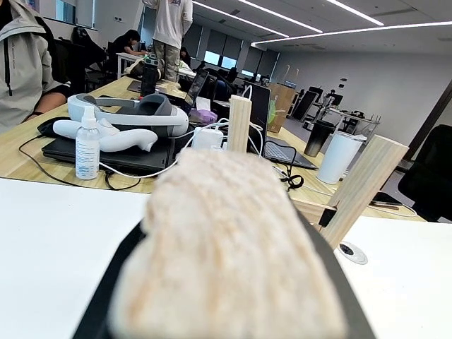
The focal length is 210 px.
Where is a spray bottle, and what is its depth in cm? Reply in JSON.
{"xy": [87, 148], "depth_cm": 38.2}
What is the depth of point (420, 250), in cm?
49.6
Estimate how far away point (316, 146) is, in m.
1.007
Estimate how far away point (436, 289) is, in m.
0.386
